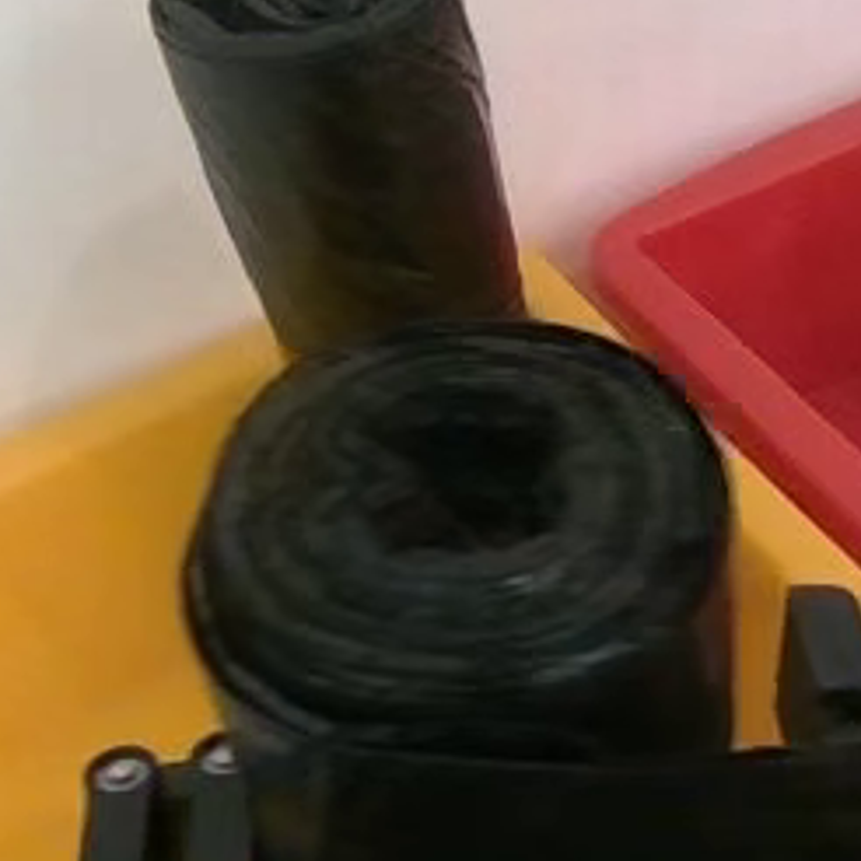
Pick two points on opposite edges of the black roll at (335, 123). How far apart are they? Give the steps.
Physical size ≈ 4.0 cm
Endpoints: (202, 155), (485, 88)
Apparent size = √((485 - 202)² + (155 - 88)²) = 291 px
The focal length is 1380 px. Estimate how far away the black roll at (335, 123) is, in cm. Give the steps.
Distance = focal length · physical size / apparent size = 1380 · 4.0 / 291 = 19.0 cm
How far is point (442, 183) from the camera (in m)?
0.19
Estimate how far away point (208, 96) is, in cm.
18.3
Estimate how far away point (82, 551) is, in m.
0.29
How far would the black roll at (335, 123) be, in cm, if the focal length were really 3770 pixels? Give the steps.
Distance = focal length · physical size / apparent size = 3770 · 4.0 / 291 = 51.8 cm
